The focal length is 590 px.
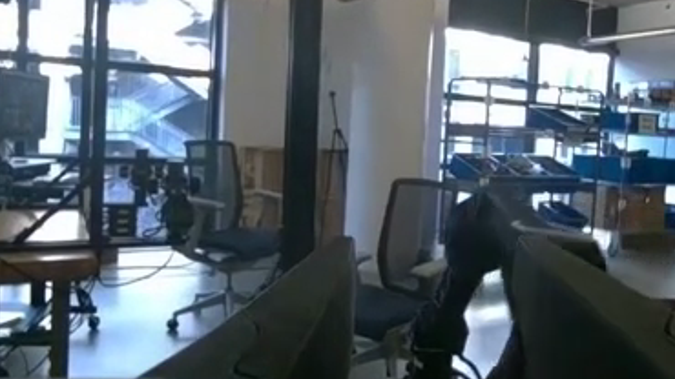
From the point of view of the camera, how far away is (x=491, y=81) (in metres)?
4.930

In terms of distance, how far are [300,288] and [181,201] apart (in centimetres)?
334.5

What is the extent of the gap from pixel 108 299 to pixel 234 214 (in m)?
1.035

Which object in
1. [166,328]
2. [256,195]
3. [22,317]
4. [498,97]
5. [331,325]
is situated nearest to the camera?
[331,325]

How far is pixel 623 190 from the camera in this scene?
4894 millimetres

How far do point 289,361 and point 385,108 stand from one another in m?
4.376

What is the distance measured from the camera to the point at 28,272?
1.714m

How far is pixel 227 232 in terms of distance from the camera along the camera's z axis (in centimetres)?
348.5

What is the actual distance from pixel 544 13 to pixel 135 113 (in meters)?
3.638

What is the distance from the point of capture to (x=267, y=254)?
3220 millimetres

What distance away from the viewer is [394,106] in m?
4.360

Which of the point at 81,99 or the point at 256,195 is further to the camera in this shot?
the point at 81,99

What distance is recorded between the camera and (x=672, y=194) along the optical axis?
488.1 cm

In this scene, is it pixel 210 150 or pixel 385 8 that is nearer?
pixel 210 150

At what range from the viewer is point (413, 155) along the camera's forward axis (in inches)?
169.25

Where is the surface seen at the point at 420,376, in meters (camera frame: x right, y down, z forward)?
(0.132, 0.292, 0.931)

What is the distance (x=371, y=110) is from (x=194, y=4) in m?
1.573

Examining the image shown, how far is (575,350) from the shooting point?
7.8 cm

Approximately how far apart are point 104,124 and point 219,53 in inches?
38.55

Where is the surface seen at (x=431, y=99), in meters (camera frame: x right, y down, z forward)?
(0.710, -0.679, 4.372)

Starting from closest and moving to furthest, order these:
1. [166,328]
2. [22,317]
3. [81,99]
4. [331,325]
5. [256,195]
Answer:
[331,325] < [22,317] < [166,328] < [256,195] < [81,99]

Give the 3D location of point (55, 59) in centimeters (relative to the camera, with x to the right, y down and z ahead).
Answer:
(-191.1, -89.5, 416.3)
